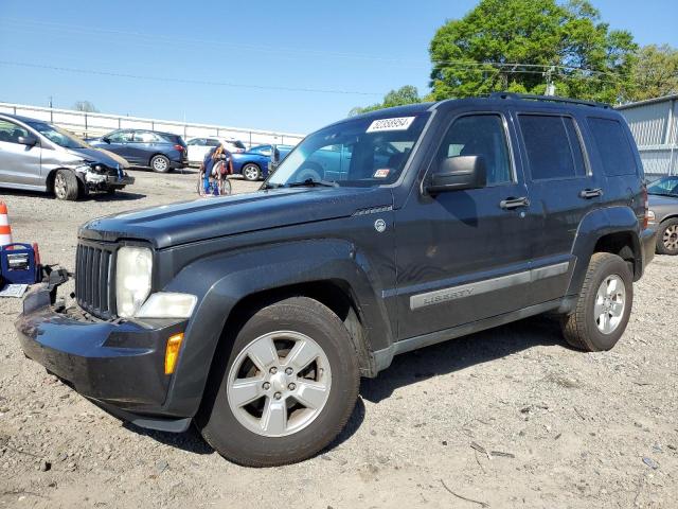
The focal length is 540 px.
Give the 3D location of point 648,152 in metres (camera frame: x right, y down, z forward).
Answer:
(13.58, -4.48, 23.70)

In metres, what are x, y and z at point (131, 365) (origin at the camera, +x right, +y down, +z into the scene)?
(-0.91, 0.49, 2.38)

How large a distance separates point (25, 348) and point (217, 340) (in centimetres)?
119

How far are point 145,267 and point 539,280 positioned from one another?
276cm

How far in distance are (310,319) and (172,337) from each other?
2.31ft

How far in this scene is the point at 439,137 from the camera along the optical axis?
3432mm

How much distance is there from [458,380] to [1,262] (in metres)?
4.56

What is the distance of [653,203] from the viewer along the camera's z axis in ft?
33.4

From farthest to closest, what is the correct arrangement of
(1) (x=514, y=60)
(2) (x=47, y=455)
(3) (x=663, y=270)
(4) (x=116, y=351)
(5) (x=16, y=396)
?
(1) (x=514, y=60)
(3) (x=663, y=270)
(5) (x=16, y=396)
(2) (x=47, y=455)
(4) (x=116, y=351)

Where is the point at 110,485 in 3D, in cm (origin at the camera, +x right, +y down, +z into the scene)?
(-111, 112, 263)

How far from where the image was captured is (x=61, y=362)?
255cm

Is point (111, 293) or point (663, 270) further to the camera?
point (663, 270)

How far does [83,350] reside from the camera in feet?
8.09

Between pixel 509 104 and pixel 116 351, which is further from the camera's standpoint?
pixel 509 104

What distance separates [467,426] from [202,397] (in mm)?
1642

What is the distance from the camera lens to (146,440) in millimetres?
3045

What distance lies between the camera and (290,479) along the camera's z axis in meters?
2.71

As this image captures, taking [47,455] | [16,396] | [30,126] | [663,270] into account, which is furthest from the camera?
[30,126]

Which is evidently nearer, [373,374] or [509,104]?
[373,374]

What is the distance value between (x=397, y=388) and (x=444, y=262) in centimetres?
104

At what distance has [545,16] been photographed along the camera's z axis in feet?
133

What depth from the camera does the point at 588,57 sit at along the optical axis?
41344 mm

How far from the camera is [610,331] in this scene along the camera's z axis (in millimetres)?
4676
